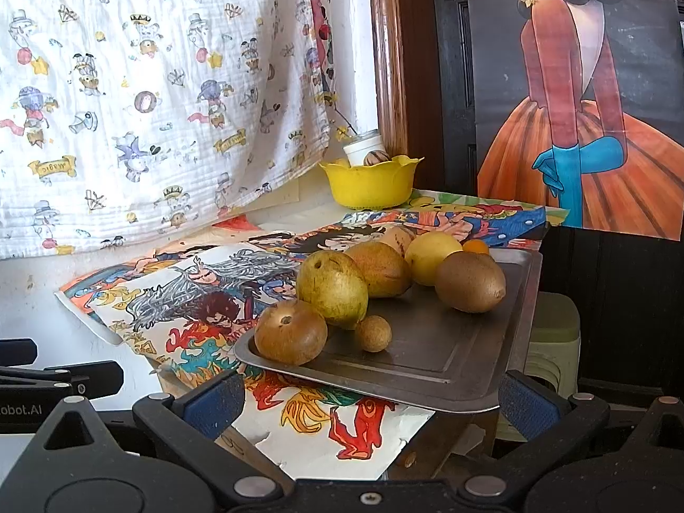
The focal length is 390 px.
To grasp the brown round fruit seen at (292, 332), what opening width is needed, in millimeters? 48mm.
Would you say the metal tray seen at (446, 358) or the yellow bowl seen at (385, 185) is farther from the camera? The yellow bowl.
